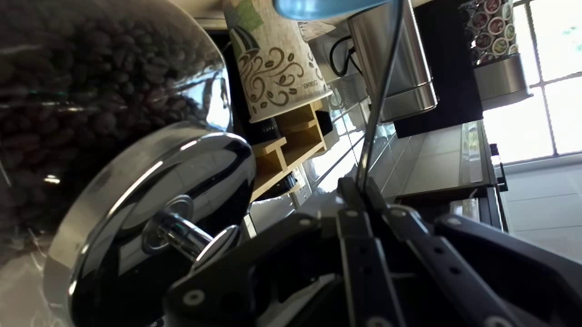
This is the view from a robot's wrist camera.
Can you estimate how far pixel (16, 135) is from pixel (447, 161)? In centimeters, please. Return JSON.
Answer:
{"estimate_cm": 155.1}
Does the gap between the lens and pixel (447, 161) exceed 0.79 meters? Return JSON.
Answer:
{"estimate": true}
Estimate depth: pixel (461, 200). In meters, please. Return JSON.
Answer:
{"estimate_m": 1.110}
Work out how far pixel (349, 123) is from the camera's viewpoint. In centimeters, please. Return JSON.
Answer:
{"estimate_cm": 101.5}
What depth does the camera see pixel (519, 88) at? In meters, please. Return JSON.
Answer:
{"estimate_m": 0.874}
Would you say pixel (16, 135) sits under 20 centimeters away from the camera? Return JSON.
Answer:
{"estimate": true}
